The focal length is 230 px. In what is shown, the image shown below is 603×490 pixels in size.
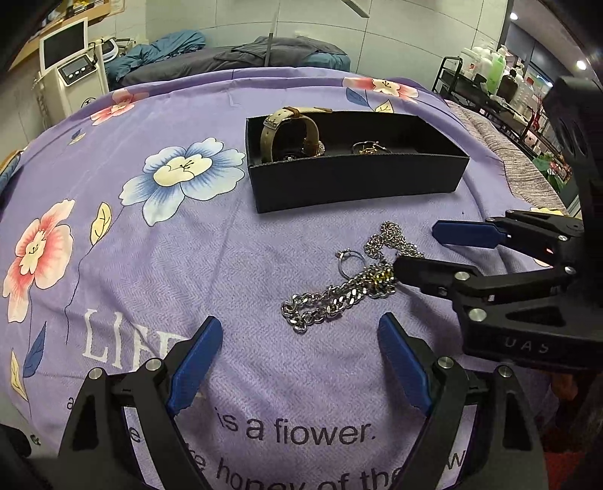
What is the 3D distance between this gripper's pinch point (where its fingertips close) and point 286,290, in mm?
16

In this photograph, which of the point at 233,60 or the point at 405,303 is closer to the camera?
the point at 405,303

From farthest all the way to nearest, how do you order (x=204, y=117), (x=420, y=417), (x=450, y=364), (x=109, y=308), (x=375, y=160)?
(x=204, y=117), (x=375, y=160), (x=109, y=308), (x=420, y=417), (x=450, y=364)

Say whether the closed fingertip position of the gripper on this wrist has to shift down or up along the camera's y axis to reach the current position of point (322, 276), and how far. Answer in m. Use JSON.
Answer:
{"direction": "up", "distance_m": 0.022}

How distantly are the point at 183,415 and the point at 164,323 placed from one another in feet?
0.168

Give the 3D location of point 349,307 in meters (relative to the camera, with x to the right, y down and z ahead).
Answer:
(0.027, 0.029, 0.126)

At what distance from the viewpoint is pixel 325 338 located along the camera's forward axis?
0.378 ft

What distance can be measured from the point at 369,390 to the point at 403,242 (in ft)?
0.332

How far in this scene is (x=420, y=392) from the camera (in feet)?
0.202

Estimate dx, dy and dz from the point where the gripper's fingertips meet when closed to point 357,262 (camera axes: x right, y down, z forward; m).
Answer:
(0.036, -0.030, 0.013)

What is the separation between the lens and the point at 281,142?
8.29 inches

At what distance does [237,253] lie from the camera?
143mm

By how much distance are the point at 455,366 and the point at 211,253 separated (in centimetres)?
14.6

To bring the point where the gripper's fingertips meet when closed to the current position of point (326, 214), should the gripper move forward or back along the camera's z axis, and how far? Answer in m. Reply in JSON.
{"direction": "forward", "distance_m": 0.036}

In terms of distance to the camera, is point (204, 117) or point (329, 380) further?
point (204, 117)

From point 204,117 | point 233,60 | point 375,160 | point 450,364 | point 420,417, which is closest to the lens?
point 450,364

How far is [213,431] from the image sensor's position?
83 mm

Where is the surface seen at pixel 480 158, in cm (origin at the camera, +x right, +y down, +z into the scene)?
(28.7, -15.4, 26.3)

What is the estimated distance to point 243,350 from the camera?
4.24 inches

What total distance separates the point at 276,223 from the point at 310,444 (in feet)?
0.451

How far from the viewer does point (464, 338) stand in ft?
0.231

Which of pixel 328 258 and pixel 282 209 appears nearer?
pixel 328 258

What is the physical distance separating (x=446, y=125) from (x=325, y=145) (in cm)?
23.3

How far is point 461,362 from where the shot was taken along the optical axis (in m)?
0.102

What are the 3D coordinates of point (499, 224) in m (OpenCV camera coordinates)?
(0.138, -0.021, 0.116)

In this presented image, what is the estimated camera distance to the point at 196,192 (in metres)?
0.180

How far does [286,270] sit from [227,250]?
1.61 inches
